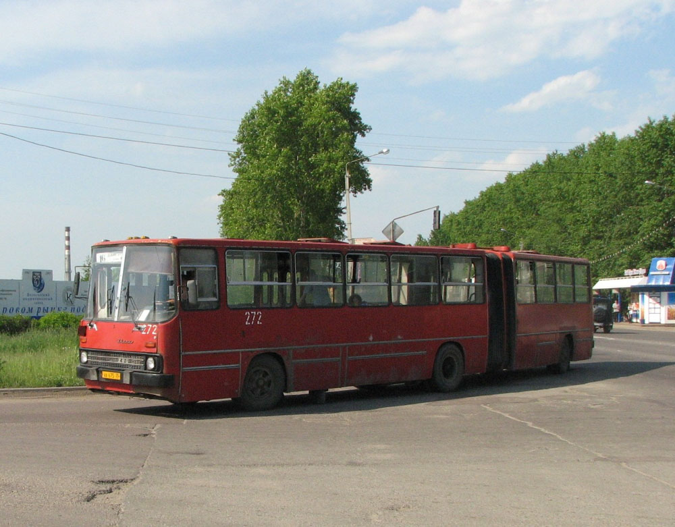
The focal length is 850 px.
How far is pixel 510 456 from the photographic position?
9391 mm

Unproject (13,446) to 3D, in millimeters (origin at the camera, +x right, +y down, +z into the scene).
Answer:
(-3512, 1981, 9195)

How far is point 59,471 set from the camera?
7930 millimetres

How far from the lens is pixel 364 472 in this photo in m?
8.30

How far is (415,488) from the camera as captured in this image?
763 centimetres

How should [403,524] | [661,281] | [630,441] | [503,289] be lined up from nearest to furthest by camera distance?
1. [403,524]
2. [630,441]
3. [503,289]
4. [661,281]

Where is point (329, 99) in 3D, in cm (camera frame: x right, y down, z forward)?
(-58, -1122, 5809)

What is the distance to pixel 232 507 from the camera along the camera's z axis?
6770 millimetres

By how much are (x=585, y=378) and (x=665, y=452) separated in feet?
30.8

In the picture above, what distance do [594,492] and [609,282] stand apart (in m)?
60.6

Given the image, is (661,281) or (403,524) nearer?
(403,524)

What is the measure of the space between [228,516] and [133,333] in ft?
19.5

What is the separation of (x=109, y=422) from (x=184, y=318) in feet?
5.64

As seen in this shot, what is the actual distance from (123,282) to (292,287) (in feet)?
8.70

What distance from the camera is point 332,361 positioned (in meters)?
14.0

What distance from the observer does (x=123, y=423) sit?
11.3 meters

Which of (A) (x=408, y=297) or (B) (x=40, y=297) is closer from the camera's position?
(A) (x=408, y=297)

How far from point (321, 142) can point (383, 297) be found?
4346 cm

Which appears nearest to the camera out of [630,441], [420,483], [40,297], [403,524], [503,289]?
[403,524]

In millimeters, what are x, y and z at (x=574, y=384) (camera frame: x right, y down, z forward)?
(4958, 2532, 17797)

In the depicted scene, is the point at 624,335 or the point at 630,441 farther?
the point at 624,335

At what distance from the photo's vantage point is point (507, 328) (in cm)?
1781

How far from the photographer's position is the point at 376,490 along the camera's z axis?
7.49 meters
